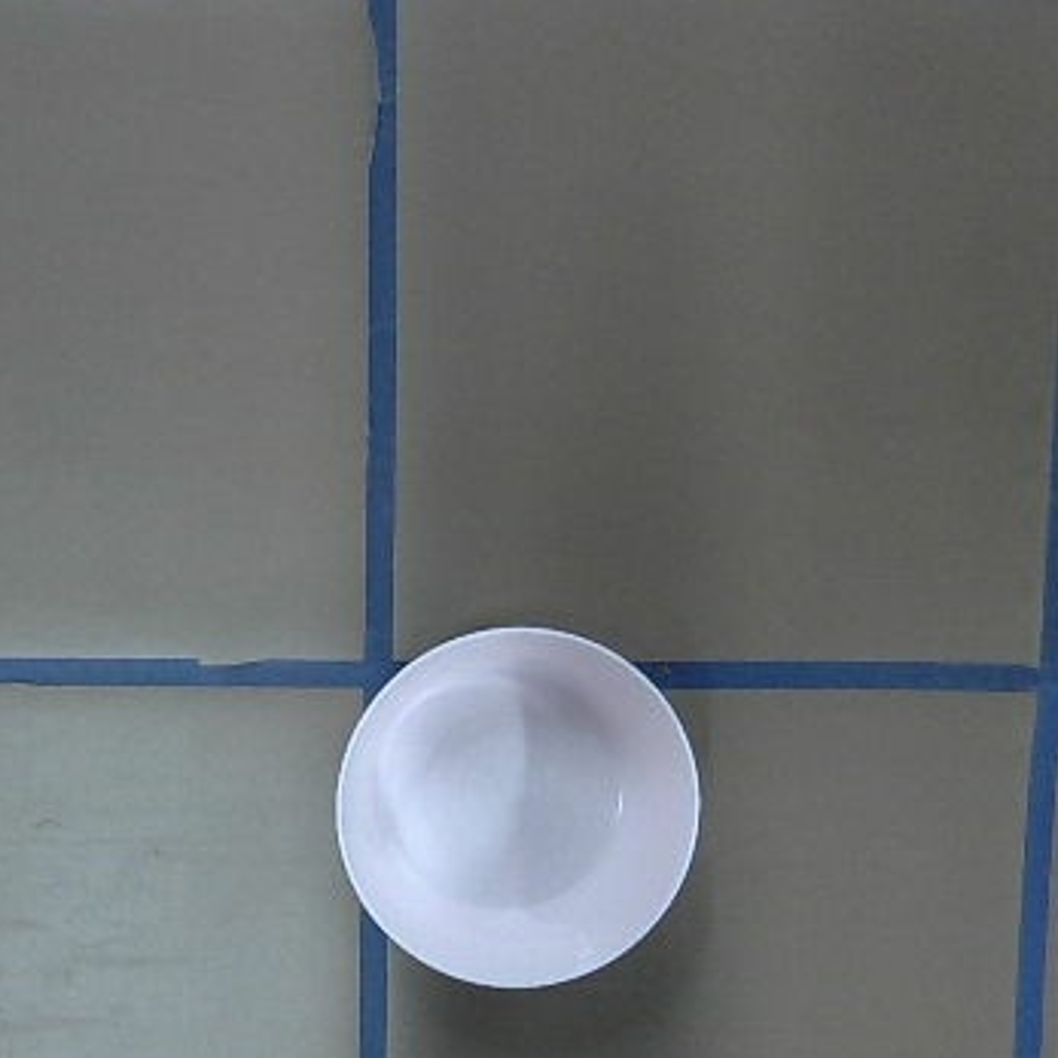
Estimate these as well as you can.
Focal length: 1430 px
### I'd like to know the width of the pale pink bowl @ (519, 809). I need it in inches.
4.8 inches.

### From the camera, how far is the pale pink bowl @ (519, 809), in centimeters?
51.0 centimeters.

